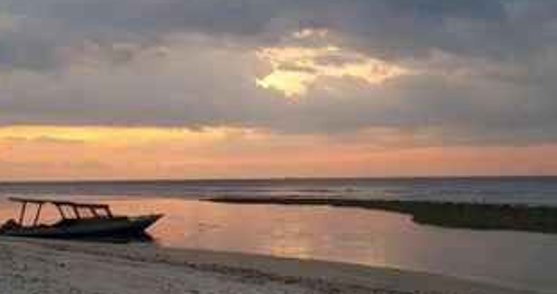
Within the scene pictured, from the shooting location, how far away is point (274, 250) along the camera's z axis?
109ft

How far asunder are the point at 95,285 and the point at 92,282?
0.54 meters

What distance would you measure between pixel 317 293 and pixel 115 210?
194ft

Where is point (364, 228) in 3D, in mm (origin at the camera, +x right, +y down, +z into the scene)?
(5072, 4918, 46763)

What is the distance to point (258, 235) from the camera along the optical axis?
41681 millimetres

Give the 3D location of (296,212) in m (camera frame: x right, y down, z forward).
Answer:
(1.44, 5.64, 66.26)

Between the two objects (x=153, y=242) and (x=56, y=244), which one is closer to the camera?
(x=56, y=244)

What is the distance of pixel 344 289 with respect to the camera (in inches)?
743

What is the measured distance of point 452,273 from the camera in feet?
84.0

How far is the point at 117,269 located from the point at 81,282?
3363mm

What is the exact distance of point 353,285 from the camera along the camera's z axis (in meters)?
19.9

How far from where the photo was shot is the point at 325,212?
65917 mm

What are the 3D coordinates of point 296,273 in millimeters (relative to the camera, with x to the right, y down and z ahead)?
(492, 3711, 22643)

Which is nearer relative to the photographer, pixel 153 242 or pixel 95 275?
pixel 95 275

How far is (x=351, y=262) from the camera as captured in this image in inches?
1115

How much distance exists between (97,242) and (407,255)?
14.3 meters

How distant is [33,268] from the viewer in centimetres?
1707

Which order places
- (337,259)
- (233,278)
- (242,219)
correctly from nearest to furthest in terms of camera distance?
(233,278) < (337,259) < (242,219)

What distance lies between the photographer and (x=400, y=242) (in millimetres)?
37189

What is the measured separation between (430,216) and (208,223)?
52.4 feet

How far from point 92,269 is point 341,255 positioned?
49.3 ft

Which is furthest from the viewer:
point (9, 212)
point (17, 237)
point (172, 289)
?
point (9, 212)

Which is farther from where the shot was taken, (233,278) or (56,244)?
(56,244)
